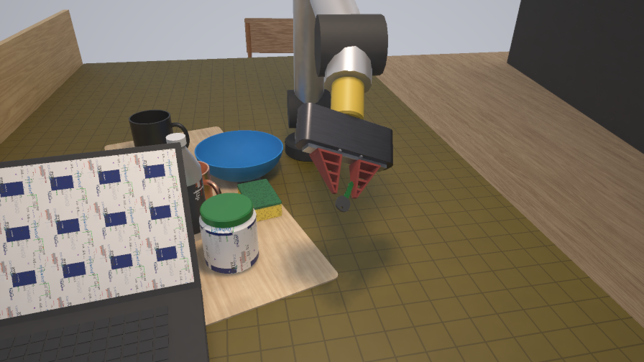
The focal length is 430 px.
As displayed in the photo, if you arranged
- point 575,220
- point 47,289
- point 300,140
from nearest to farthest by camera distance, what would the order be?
point 300,140
point 47,289
point 575,220

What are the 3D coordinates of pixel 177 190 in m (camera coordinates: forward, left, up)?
(0.647, 0.215, -0.014)

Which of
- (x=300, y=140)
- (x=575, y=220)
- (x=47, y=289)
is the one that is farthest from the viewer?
(x=575, y=220)

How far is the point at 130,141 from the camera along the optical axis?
1126 mm

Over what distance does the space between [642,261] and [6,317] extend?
8.101 ft

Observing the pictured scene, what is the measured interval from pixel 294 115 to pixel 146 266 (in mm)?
489

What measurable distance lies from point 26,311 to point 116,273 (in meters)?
0.12

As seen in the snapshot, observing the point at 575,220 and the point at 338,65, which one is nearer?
the point at 338,65

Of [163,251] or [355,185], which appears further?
[163,251]

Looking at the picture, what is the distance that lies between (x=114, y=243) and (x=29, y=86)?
96.9cm

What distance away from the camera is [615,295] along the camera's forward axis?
187.1 centimetres

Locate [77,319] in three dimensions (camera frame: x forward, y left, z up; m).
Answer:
(0.590, 0.334, -0.190)

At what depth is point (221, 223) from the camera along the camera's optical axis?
2.097 feet

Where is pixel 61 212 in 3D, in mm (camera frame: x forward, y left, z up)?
(604, 364, -45)

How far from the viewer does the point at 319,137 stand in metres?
0.56

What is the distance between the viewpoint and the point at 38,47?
138.2cm

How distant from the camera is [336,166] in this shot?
0.57m

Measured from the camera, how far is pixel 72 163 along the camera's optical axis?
0.61 metres

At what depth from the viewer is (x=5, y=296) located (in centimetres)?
58.1

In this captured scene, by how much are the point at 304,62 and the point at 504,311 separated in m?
0.61

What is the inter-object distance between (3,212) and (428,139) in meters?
0.93

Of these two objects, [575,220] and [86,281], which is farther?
[575,220]

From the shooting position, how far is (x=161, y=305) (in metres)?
0.61
